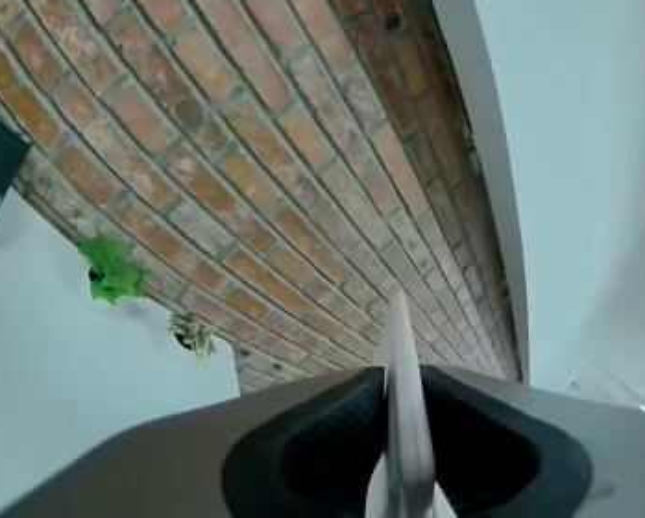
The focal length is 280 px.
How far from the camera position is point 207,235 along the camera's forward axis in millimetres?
495

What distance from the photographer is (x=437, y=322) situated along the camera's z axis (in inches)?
36.40

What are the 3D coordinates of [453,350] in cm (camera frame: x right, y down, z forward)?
(55.3, 41.9, 111.5)

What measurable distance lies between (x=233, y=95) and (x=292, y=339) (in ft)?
1.794

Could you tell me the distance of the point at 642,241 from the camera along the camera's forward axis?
4.810 feet

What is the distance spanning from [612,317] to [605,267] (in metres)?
1.425

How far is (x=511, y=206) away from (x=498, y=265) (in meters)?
0.418

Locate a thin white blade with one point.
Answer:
(403, 424)

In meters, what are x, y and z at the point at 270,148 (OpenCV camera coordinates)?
(-0.090, -0.176, 0.444)

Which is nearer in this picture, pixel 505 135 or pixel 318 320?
pixel 505 135

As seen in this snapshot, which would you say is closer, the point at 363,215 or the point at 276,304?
the point at 363,215

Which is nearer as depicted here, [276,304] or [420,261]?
[276,304]

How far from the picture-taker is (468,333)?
42.68 inches

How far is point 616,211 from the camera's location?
32.26 inches

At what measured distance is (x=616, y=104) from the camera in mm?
441

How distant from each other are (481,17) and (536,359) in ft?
6.584

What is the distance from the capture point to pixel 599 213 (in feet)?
2.425

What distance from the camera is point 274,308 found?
2.072 feet
